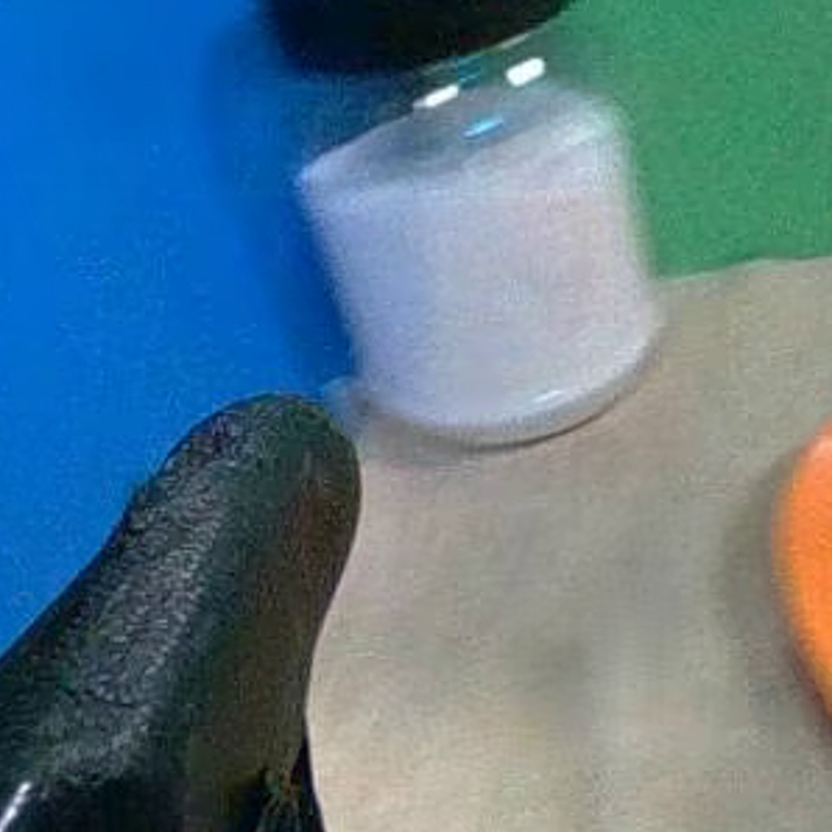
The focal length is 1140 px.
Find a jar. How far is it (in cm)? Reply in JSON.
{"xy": [467, 185], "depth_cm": 33.0}
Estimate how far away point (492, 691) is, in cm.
29.2
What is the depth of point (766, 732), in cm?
26.0
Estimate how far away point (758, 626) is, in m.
0.286
